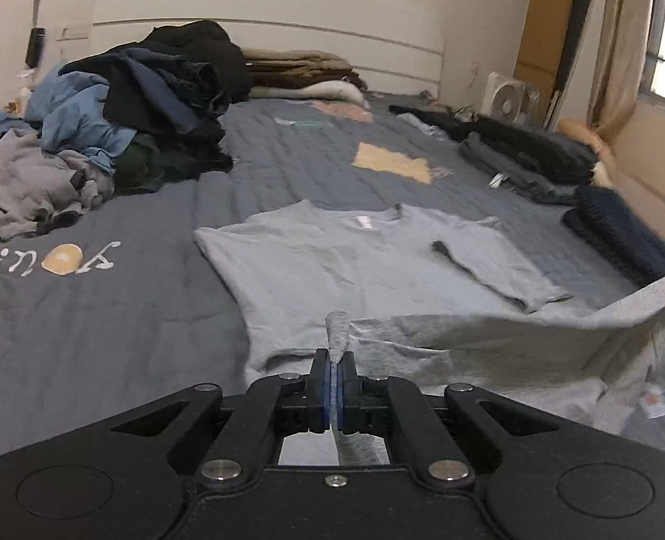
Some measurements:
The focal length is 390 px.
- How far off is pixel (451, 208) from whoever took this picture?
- 0.735 meters
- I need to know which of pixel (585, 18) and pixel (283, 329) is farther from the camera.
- pixel (585, 18)
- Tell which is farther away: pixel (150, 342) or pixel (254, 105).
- pixel (254, 105)
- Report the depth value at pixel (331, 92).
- 1.435 meters
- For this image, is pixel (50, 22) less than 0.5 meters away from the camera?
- no
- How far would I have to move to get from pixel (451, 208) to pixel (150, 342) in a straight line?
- 0.602 meters
